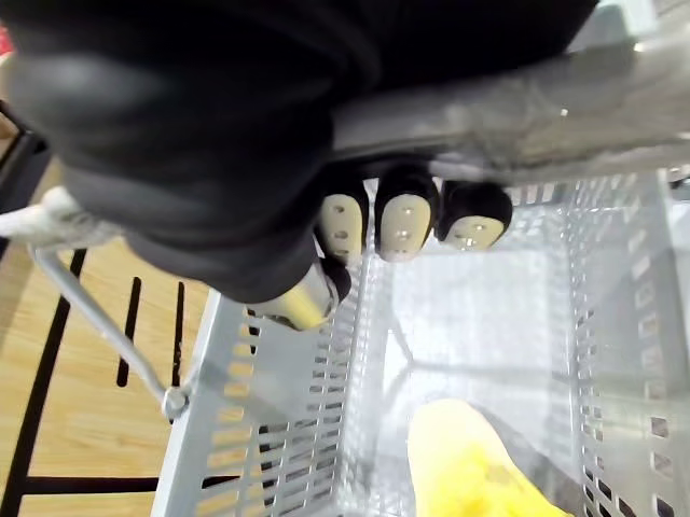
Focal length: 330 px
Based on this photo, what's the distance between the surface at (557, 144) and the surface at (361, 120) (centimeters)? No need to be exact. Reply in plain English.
distance from the surface at (557, 144) to the surface at (361, 120) is roughly 4 centimeters
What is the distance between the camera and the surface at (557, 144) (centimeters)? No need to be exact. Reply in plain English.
The surface at (557, 144) sits 7 centimeters from the camera.
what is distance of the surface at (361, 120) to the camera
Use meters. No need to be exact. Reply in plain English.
The surface at (361, 120) lies at roughly 0.07 meters from the camera.
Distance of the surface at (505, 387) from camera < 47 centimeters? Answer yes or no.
Yes.
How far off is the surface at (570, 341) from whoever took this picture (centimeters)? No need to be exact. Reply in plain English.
The range from the camera to the surface at (570, 341) is 27 centimeters.
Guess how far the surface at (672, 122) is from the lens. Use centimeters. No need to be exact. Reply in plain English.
Seen from the camera, the surface at (672, 122) lies at a depth of 6 centimeters.
